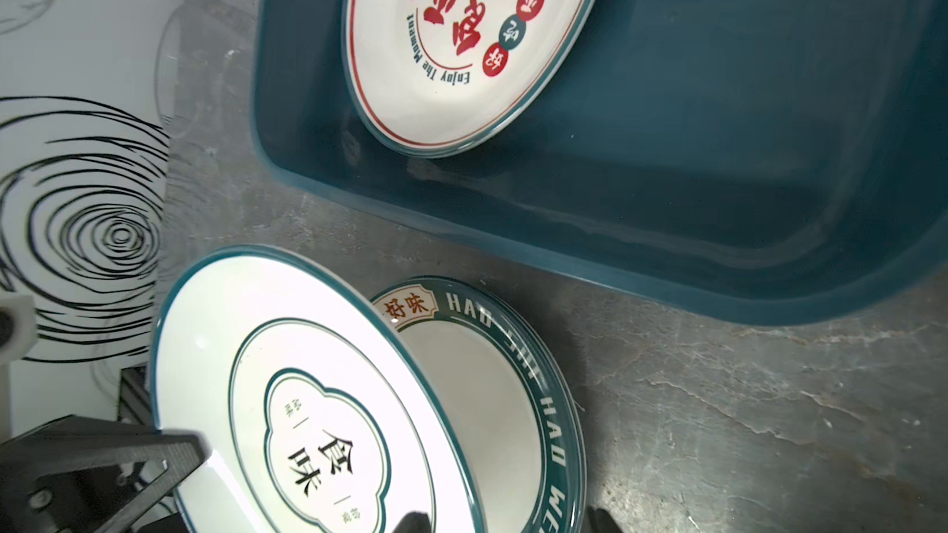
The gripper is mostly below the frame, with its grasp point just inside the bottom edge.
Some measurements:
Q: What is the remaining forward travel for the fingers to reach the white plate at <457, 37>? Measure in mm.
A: 221 mm along the approach axis.
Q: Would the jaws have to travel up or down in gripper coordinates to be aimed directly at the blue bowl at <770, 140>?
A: To aim directly at the blue bowl at <770, 140>, the end effector must shift, in its own frame, up.
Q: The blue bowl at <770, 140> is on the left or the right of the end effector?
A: It's right for the blue bowl at <770, 140>.
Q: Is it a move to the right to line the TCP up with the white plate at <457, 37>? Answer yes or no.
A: no
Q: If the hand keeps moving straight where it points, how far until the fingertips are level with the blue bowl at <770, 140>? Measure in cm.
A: Close to 12.2 cm.
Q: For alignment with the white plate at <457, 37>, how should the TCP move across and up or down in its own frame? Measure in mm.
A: It's 25 mm to the left and 121 mm up.
